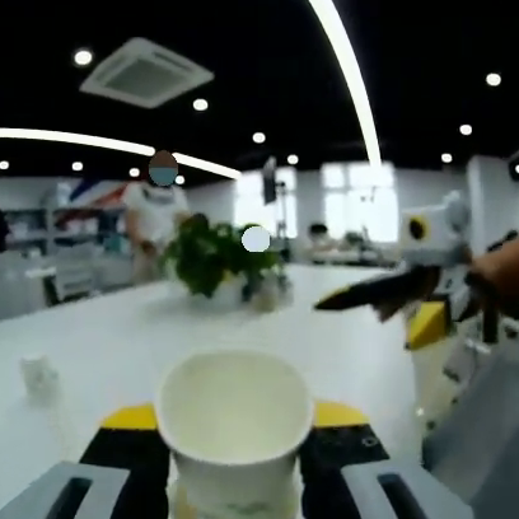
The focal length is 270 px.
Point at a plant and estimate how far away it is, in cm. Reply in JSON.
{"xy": [206, 255], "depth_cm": 73.9}
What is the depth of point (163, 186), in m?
1.64
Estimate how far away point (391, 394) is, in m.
0.34
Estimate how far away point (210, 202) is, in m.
6.51
